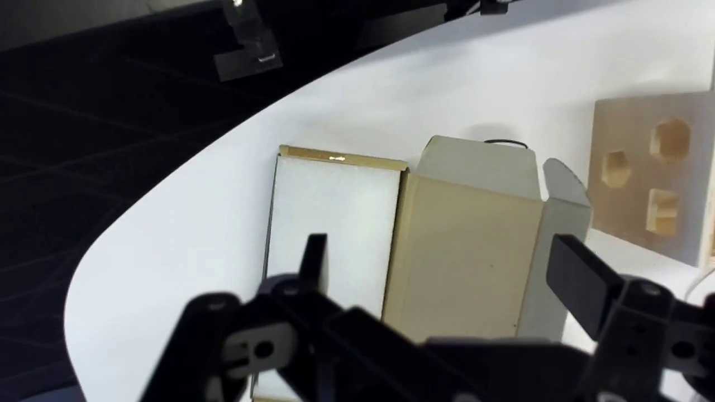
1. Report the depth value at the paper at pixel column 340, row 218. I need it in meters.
Close to 0.393 meters.
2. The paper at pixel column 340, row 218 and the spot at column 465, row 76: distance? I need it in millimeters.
Around 193 millimeters, point to point.
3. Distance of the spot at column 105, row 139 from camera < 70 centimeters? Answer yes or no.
no
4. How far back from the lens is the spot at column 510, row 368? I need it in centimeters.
The spot at column 510, row 368 sits about 8.9 centimeters away.
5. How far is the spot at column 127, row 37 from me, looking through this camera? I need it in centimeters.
About 104.6 centimeters from the camera.
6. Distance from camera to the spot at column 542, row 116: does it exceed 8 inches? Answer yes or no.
yes
